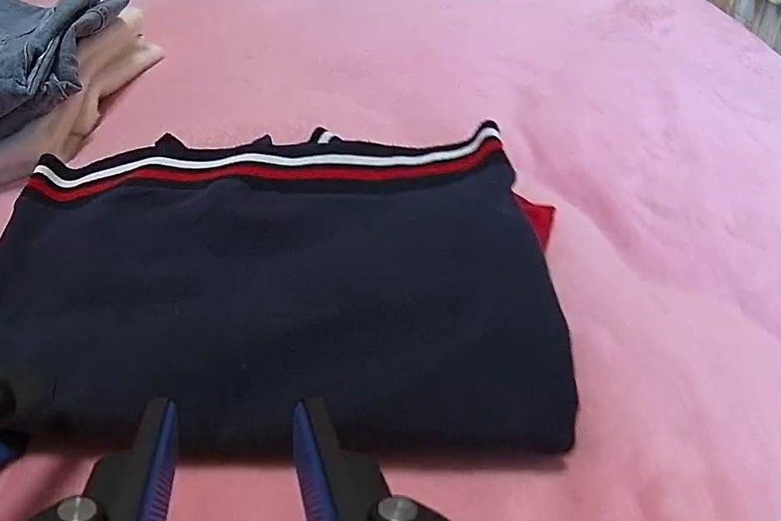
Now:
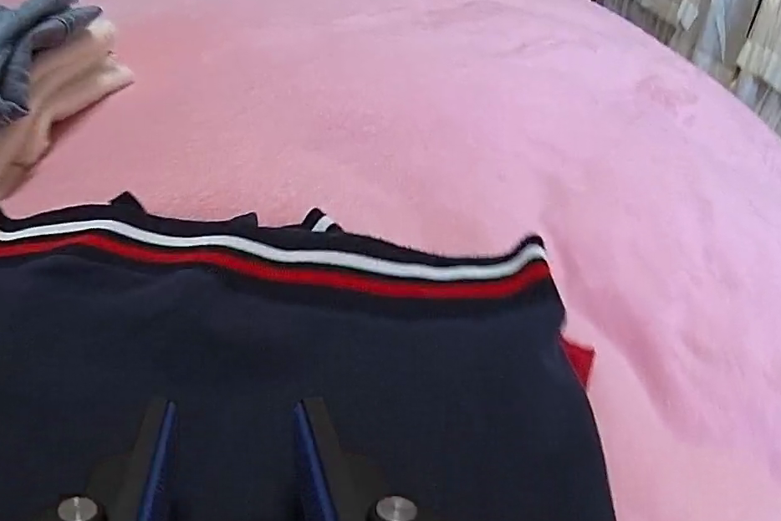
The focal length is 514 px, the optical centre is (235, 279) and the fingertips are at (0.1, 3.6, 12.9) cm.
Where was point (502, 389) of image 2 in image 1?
[463, 228]
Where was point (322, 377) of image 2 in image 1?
[328, 246]
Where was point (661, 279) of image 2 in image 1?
[620, 155]
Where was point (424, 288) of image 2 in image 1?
[404, 172]
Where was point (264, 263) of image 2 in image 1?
[279, 168]
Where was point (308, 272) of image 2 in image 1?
[313, 171]
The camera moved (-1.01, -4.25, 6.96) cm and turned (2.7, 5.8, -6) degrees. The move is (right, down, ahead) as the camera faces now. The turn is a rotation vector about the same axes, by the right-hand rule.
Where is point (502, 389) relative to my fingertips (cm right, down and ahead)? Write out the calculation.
Same point in image 1: (463, 228)
Lens distortion: too large to triangulate
Depth by eye ≈ 16.2 cm
Right of the camera ≈ 9.5 cm
Down from the camera ≈ 3.9 cm
Offset = (right, down, depth) - fingertips = (9.5, 3.9, 16.2) - (0.1, 3.6, 12.9) = (9.4, 0.3, 3.3) cm
Between the fingers? no
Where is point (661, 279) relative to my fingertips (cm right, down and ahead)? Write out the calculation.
Same point in image 1: (620, 155)
Lens distortion: too large to triangulate
Depth by eye ≈ 21.8 cm
Right of the camera ≈ 24.2 cm
Down from the camera ≈ 0.0 cm
Offset = (right, down, depth) - fingertips = (24.2, 0.0, 21.8) - (0.1, 3.6, 12.9) = (24.1, -3.6, 8.9) cm
Between the fingers? no
